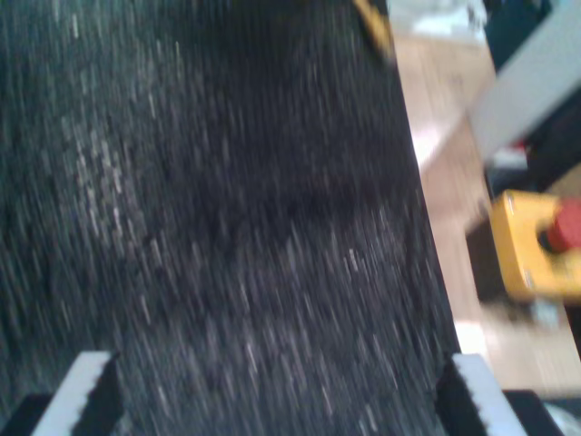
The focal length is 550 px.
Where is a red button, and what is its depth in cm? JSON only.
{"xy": [564, 235], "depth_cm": 39.2}
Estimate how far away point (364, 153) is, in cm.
41.8
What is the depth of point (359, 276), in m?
0.372
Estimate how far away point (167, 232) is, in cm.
34.4
